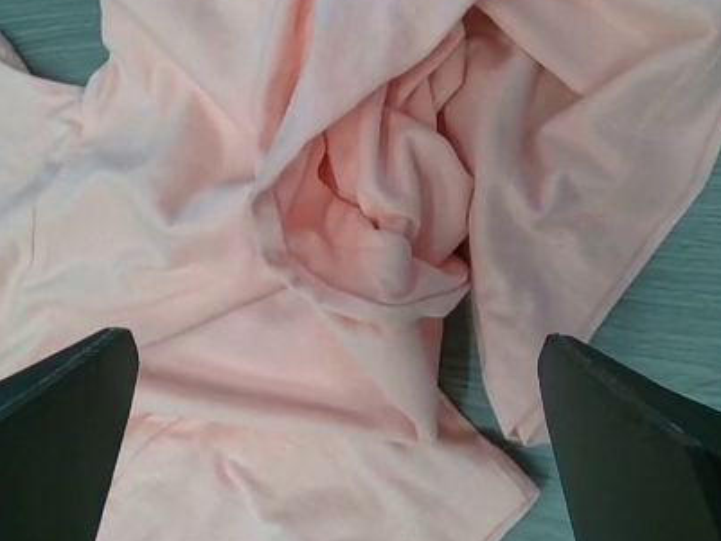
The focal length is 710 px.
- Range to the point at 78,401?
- 116 mm from the camera.
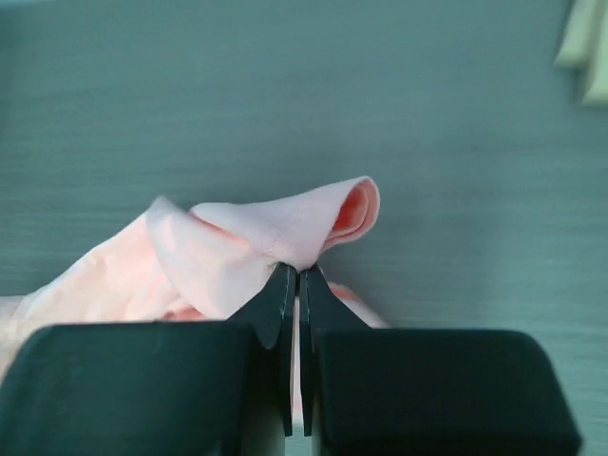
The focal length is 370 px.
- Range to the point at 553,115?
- 300 mm from the camera.
